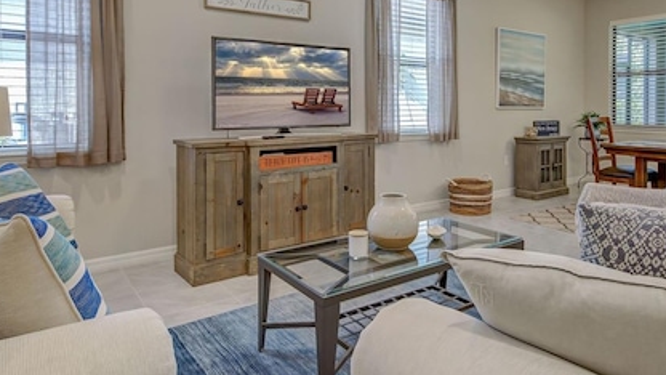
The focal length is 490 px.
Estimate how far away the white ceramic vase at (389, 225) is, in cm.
215.0
